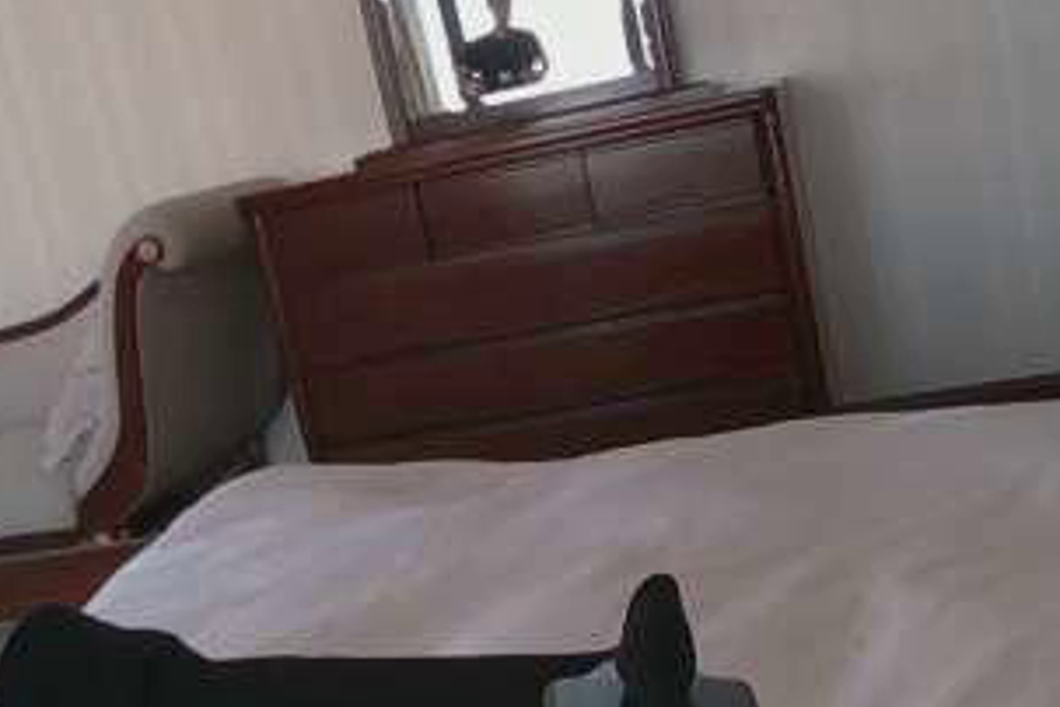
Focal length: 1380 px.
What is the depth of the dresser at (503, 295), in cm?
296.1
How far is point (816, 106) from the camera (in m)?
3.117
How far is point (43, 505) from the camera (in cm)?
290.9
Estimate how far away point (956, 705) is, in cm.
68.9
